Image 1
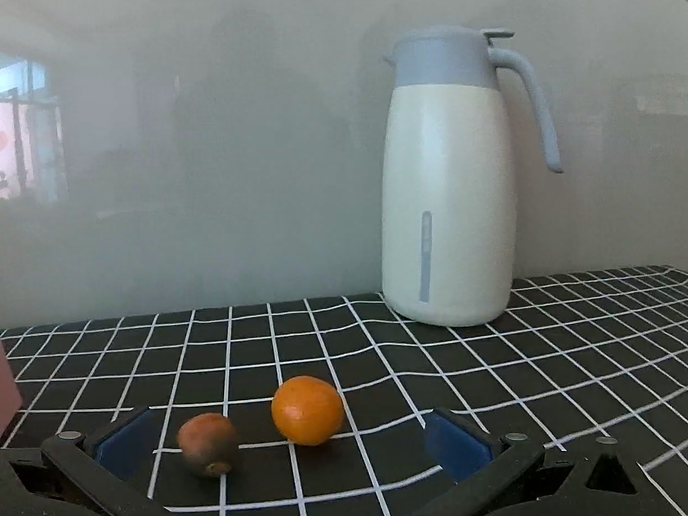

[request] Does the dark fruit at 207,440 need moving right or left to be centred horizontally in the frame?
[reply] right
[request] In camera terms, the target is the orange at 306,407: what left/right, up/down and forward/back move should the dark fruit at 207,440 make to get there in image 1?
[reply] 4.9 centimeters right, 1.4 centimeters up and 1.6 centimeters forward
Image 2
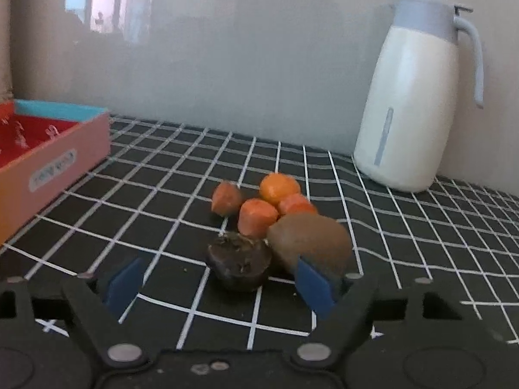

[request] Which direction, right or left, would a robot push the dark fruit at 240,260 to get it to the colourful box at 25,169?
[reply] left
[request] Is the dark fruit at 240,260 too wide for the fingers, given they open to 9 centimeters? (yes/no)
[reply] no
